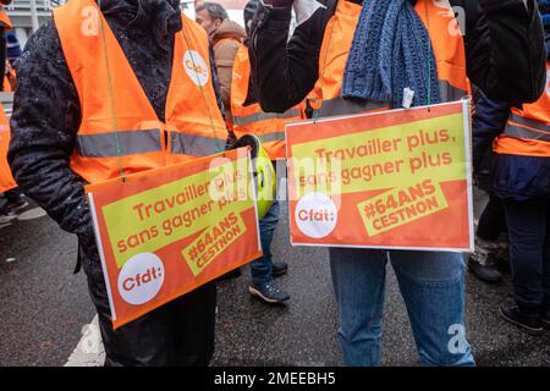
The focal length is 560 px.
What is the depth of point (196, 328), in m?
1.852
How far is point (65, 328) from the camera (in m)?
2.925
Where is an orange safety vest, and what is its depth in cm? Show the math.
Location: (256, 113)
Endpoints: (235, 58), (284, 158)
Span in pixels = sqrt((284 - 235)^2 + (158 - 58)^2) = 111 px
Real span: about 60.0 cm
Depth = focal length * real span / span in pixels = 560 * 60.0 / 111 = 302.7 cm
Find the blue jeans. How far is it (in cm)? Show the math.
Location: (419, 297)
Endpoints: (333, 282), (463, 323)
Span in pixels = sqrt((463 - 333)^2 + (323 - 282)^2) = 136 px
Real span: about 43.5 cm
Depth = focal length * real span / span in pixels = 560 * 43.5 / 136 = 179.1 cm
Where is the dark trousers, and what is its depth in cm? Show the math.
Location: (160, 330)
Endpoints: (102, 332), (213, 329)
Span in pixels = sqrt((213 - 102)^2 + (332 - 329)^2) = 111 px
Real span: about 35.4 cm
Depth = focal length * real span / span in pixels = 560 * 35.4 / 111 = 178.6 cm
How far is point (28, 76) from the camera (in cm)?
155.9
